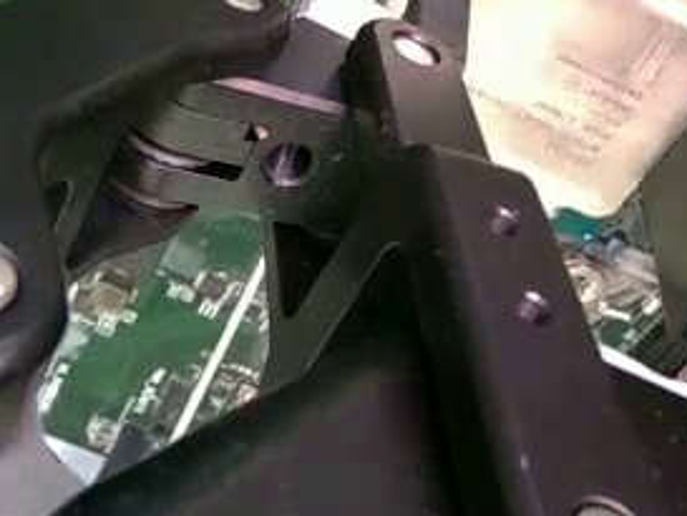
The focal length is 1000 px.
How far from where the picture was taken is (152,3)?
98 millimetres

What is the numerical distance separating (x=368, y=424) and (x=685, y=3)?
0.09 metres

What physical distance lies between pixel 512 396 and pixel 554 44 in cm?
8.6

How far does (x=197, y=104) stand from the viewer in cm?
10.0

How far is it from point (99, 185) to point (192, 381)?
124mm

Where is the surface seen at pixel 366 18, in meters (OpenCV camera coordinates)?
(0.003, -0.029, 0.121)

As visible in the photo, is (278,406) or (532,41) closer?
(278,406)

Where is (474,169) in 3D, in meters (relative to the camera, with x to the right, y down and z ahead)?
(0.012, -0.008, 0.089)

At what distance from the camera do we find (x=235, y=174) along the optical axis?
107mm

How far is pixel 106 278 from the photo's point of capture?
20.5cm

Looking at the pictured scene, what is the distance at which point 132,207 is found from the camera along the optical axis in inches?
4.11

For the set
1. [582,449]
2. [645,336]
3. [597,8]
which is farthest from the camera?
[645,336]

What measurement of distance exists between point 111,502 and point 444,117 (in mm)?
52

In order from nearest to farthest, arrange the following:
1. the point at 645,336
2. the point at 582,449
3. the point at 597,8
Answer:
the point at 582,449 → the point at 597,8 → the point at 645,336

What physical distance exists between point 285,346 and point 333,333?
1.0cm

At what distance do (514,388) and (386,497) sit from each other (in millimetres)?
11

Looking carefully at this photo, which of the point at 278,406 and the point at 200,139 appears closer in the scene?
the point at 278,406

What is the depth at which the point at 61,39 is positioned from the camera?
89 mm

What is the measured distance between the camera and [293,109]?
102 millimetres

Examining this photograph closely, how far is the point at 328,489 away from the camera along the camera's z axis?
66 millimetres

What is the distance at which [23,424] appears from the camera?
71mm

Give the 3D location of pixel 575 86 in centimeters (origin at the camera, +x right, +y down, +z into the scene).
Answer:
(3.5, -2.6, 14.7)

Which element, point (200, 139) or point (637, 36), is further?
point (637, 36)
